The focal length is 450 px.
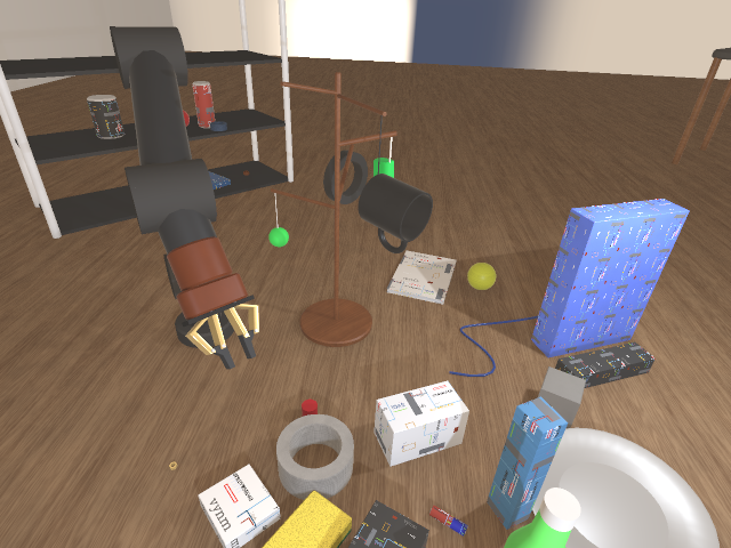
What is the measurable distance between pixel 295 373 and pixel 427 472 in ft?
0.966

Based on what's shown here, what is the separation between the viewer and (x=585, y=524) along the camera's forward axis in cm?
60.6

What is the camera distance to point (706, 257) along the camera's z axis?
50.28 inches

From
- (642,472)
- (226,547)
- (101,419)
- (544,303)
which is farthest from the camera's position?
(544,303)

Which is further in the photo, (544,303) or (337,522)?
(544,303)

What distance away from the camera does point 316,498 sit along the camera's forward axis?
0.597 meters

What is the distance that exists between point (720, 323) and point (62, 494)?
128.9cm

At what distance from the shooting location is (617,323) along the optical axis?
90.3 centimetres

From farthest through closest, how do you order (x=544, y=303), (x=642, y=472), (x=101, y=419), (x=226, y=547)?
(x=544, y=303) > (x=101, y=419) > (x=642, y=472) > (x=226, y=547)

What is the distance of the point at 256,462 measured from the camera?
670 millimetres

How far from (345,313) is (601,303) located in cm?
50.3

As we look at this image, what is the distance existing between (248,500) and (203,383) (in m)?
0.268

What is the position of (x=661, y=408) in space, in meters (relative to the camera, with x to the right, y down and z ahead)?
(0.522, 0.236, 0.792)

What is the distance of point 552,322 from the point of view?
0.865 meters

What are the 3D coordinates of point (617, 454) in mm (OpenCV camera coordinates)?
(388, 279, 694)

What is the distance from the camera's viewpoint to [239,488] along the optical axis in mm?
607

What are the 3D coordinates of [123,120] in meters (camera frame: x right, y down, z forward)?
(-1.224, -0.778, 2.281)

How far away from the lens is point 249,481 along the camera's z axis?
0.616 m

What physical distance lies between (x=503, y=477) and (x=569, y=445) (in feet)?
0.604

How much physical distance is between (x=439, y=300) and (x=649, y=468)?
0.497 m

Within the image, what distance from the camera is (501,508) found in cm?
60.0

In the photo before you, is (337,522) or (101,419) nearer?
(337,522)
